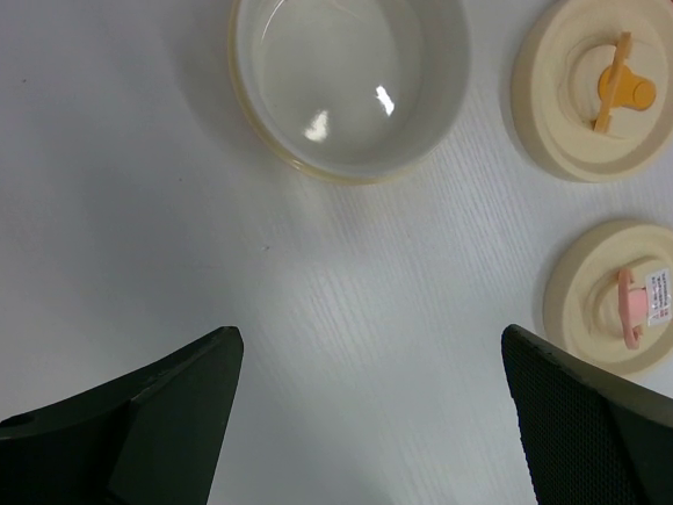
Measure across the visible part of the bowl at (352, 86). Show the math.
Physical size ≈ 10.8 cm
Opposite edges: (236, 91), (465, 91)
Size in pixels = 465 − 236 = 229 px
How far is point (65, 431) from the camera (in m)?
0.067
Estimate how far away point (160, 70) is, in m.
0.229
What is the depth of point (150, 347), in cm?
26.1
